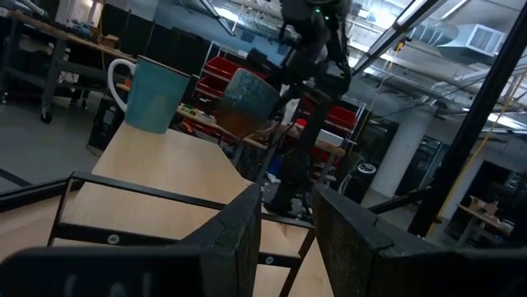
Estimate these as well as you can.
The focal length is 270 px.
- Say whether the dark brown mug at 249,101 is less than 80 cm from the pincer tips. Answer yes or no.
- Yes
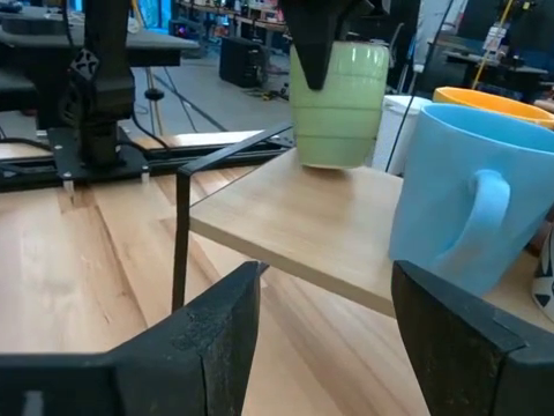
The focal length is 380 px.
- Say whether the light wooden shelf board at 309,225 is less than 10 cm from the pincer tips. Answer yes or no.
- No
